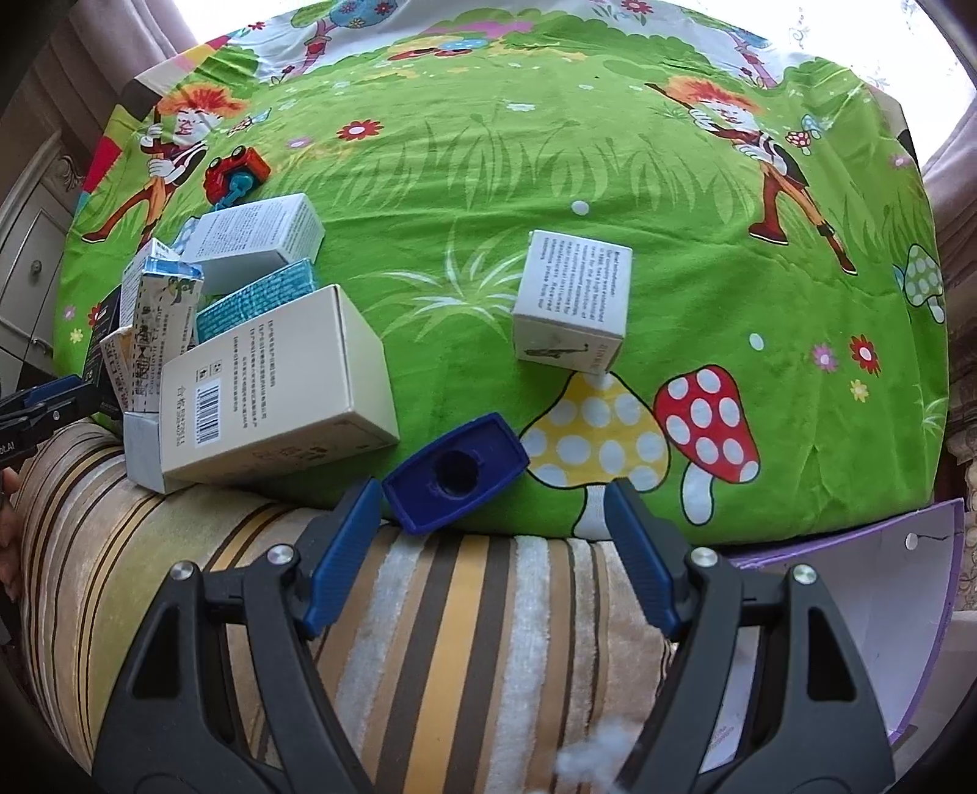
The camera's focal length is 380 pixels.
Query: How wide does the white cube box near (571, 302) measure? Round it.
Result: ~0.04 metres.
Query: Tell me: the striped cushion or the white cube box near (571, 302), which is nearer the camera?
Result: The striped cushion.
